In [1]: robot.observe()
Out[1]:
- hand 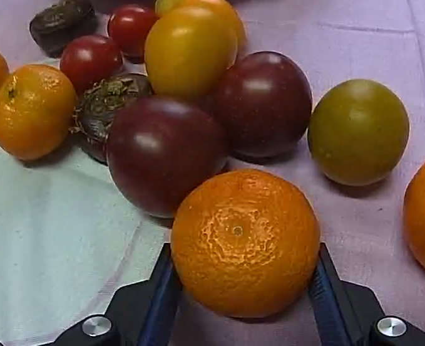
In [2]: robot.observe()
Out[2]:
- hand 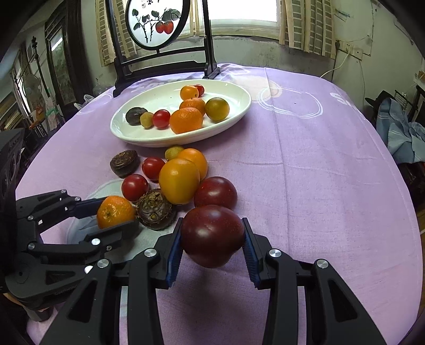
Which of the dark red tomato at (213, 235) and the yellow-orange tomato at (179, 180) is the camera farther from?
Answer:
yellow-orange tomato
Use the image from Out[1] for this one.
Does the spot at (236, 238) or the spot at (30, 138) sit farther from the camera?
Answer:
spot at (30, 138)
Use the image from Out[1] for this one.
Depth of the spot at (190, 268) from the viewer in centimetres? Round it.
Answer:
10
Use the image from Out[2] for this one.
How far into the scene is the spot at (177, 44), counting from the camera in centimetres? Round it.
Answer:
81
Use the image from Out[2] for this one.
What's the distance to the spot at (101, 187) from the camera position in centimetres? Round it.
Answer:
19
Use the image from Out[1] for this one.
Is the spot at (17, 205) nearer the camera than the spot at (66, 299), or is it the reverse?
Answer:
spot at (66, 299)
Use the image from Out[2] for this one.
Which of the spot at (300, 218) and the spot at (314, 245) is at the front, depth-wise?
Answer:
spot at (314, 245)
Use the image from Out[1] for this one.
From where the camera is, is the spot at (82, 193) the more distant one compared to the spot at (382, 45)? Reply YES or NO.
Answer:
NO
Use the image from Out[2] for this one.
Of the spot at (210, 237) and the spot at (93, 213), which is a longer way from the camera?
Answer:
spot at (93, 213)
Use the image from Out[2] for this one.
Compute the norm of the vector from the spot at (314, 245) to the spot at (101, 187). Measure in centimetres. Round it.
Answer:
26
